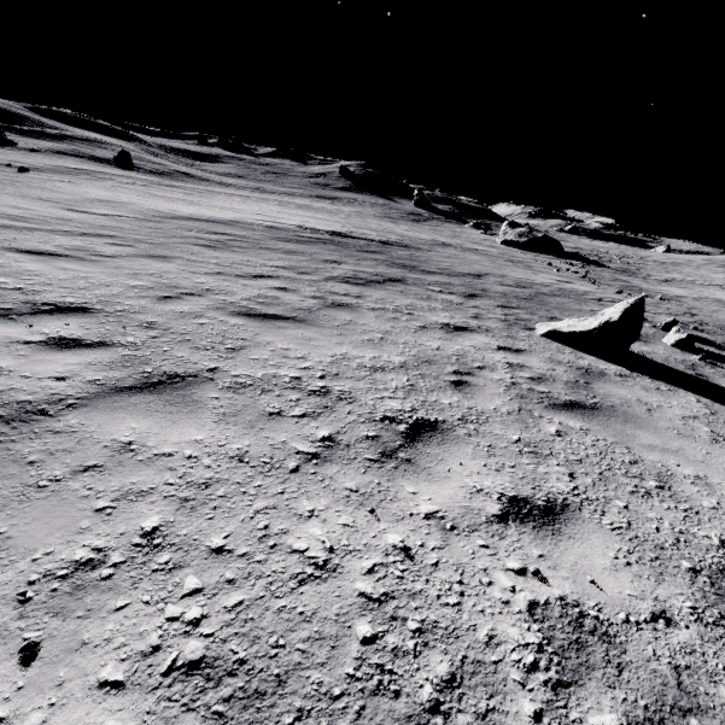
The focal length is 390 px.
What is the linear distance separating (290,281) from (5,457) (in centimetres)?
631

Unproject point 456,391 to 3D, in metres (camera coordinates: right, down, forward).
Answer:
(1.02, 0.31, 4.23)

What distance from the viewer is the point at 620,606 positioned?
1990 mm

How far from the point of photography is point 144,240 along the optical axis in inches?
359

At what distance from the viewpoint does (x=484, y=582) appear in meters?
1.95

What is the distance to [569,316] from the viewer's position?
10518mm

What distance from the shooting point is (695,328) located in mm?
12253

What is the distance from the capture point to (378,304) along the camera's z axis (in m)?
7.56

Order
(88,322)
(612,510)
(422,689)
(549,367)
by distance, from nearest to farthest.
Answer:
(422,689), (612,510), (88,322), (549,367)

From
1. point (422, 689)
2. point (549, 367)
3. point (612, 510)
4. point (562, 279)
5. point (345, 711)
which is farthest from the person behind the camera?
point (562, 279)

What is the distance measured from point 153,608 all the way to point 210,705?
43 cm

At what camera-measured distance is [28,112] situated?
57629 millimetres

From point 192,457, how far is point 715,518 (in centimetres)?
377

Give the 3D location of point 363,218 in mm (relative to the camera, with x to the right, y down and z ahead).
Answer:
(78, -12430, 33248)

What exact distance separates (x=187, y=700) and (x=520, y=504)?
6.98 ft

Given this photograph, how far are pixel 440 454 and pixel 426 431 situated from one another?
0.32m

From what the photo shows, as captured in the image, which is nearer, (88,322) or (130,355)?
(130,355)

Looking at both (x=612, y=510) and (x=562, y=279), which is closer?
(x=612, y=510)

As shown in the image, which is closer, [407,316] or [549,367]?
[549,367]

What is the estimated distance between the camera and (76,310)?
4.30 metres

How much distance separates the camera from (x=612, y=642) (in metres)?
1.78

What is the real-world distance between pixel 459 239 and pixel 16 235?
104ft

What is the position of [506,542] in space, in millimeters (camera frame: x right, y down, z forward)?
(823, 1031, 2248)
